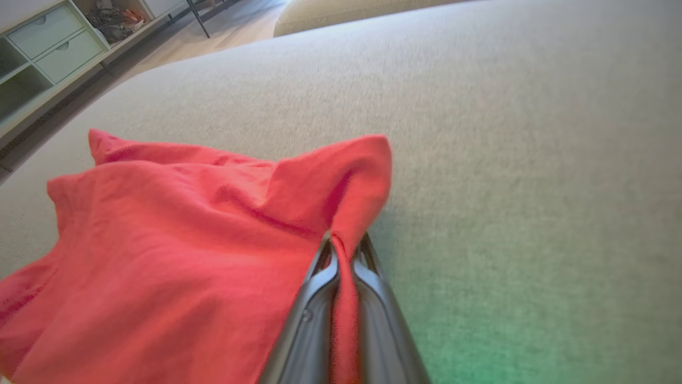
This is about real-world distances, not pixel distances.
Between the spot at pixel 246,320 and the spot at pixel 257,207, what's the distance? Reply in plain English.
The vector from the spot at pixel 246,320 to the spot at pixel 257,207 has a length of 5.0 centimetres.
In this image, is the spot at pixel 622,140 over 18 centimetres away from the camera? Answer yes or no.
no
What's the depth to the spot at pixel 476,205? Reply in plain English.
The estimated depth of the spot at pixel 476,205 from the camera is 11.7 centimetres.
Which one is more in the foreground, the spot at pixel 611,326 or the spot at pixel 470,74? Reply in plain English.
Depth-wise, of the spot at pixel 611,326 and the spot at pixel 470,74, the nearer is the spot at pixel 611,326.
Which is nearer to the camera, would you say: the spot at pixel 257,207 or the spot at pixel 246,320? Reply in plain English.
Between the spot at pixel 257,207 and the spot at pixel 246,320, the one that comes first in depth is the spot at pixel 246,320.
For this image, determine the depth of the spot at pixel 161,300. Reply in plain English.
Measured from the camera, the spot at pixel 161,300 is 10.3 centimetres away.
